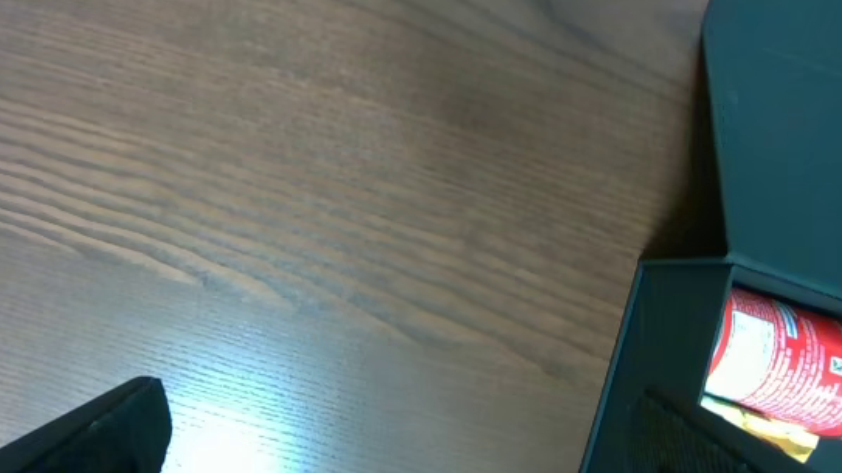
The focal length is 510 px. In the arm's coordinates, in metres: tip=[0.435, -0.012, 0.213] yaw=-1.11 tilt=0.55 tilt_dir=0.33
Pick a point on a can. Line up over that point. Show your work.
Can: at (799, 365)
Going straight down, the gripper lands at: (363, 313)
Offset right in the picture ≈ 0.223 m
Offset up in the picture ≈ -0.019 m
Picture right, in the arm's axes = (cos(yaw), sin(yaw)) = (cos(-1.11), sin(-1.11)) = (0.445, -0.896)
Picture up, in the arm's axes = (-sin(yaw), cos(yaw)) = (0.896, 0.445)
Move = offset right × picture right + offset up × picture up = 0.223 × (0.445, -0.896) + (-0.019) × (0.896, 0.445) = (0.082, -0.208) m
Target = tip + move = (0.435, -0.012) + (0.082, -0.208) = (0.517, -0.220) m
Distance to move = √(0.082² + (-0.208)²) = 0.224 m
Lined up already (within 0.02 m)? 0.224 ≥ 0.02, so no
